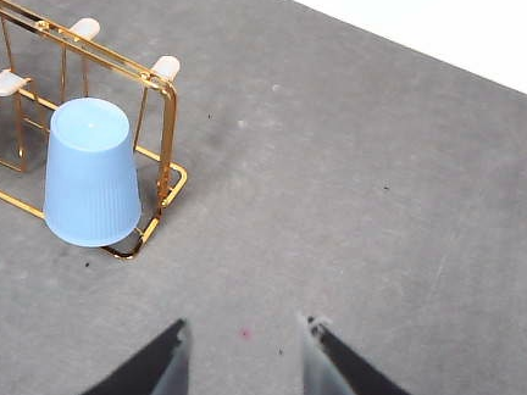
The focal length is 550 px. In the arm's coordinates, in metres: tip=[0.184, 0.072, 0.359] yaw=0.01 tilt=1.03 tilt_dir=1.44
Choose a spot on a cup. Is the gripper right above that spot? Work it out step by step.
Cup: at (92, 194)
Spot straight below the gripper: below the picture
Offset right in the picture ≈ -0.073 m
Offset up in the picture ≈ 0.226 m
Picture right, in the arm's axes = (cos(yaw), sin(yaw)) = (cos(0.01), sin(0.01)) = (1.000, 0.010)
Picture up, in the arm's axes = (-sin(yaw), cos(yaw)) = (-0.010, 1.000)
Move = offset right · picture right + offset up · picture up = -0.073 · (1.000, 0.010) + 0.226 · (-0.010, 1.000) = (-0.075, 0.225) m
New position = tip + move = (0.184, 0.072) + (-0.075, 0.225) = (0.109, 0.297) m
Length of the move = √((-0.075)² + 0.225²) = 0.237 m
Lined up (within 0.02 m)? 0.237 ≥ 0.02, so no
